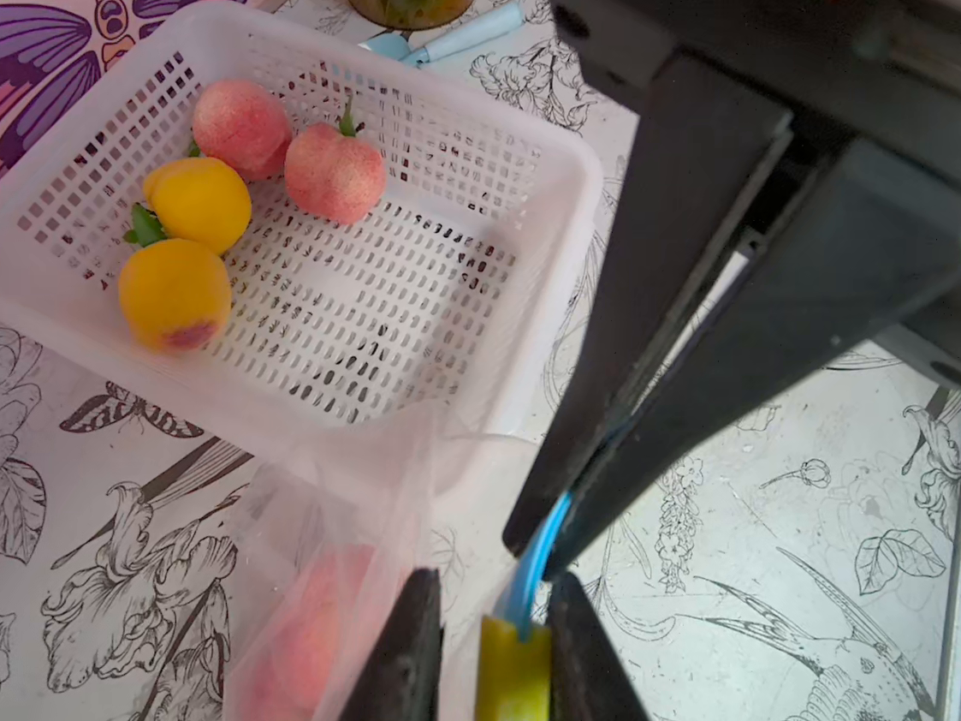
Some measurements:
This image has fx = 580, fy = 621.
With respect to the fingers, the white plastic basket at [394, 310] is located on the left.
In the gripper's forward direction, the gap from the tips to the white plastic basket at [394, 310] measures 13.1 in.
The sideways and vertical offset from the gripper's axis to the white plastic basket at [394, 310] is 3.1 in to the left and 5.5 in down.
